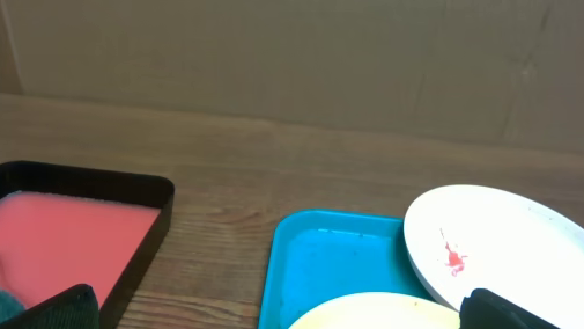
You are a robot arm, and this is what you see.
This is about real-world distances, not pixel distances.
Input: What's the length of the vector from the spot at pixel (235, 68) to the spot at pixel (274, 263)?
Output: approximately 37.0 centimetres
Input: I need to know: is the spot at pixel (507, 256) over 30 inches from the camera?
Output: no
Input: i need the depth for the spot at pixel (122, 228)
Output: approximately 34.5 centimetres
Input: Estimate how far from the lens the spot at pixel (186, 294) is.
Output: approximately 29.5 centimetres
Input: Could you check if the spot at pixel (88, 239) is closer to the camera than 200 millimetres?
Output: no
